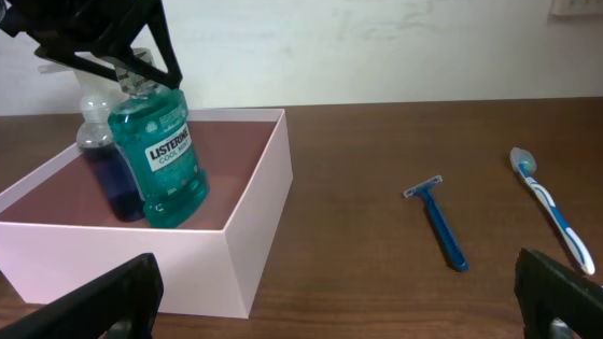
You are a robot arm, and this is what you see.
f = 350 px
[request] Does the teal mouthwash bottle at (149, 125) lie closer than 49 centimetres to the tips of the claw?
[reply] yep
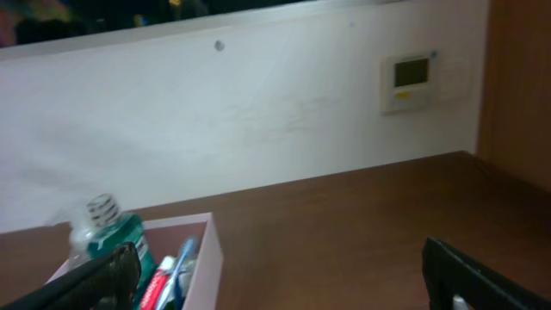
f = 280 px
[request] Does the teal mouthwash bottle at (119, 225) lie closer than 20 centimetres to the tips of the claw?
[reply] nope
